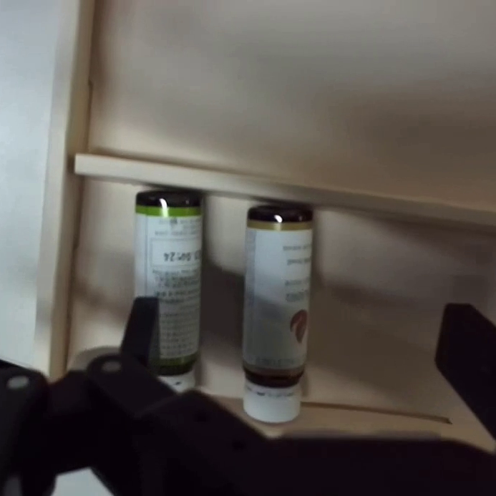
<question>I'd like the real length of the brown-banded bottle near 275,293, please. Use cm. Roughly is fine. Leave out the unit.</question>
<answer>8</answer>
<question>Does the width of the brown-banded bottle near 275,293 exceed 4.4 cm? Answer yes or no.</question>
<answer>no</answer>
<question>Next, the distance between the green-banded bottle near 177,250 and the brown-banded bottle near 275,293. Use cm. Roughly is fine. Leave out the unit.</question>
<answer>4</answer>
